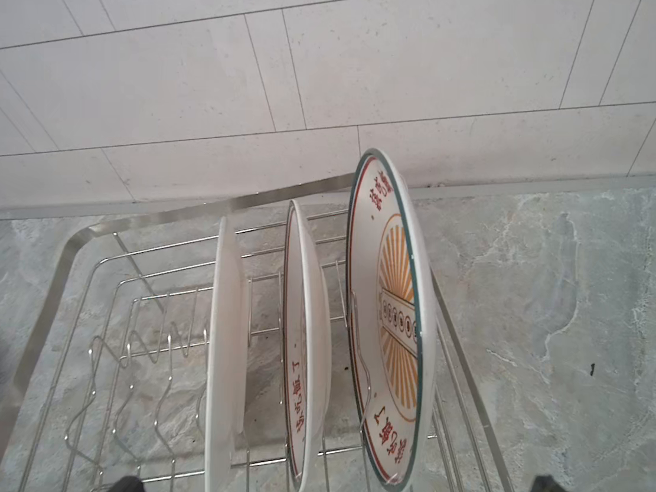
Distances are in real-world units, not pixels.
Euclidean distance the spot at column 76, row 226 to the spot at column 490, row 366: 54.3 cm.
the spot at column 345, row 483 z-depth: 30.2 cm.
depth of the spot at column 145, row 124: 49.1 cm.
